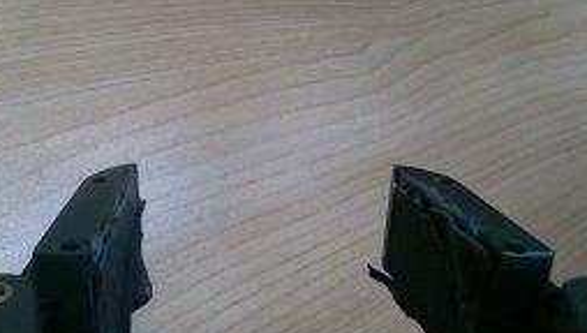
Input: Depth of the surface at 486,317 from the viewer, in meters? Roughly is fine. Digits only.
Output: 0.08
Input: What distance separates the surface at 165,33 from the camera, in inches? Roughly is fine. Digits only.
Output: 7
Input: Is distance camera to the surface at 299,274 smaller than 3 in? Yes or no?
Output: no
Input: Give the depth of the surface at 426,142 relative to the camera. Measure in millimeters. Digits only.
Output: 217
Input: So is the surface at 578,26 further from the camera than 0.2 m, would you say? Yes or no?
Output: yes
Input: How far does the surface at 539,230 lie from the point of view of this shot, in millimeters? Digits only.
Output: 233
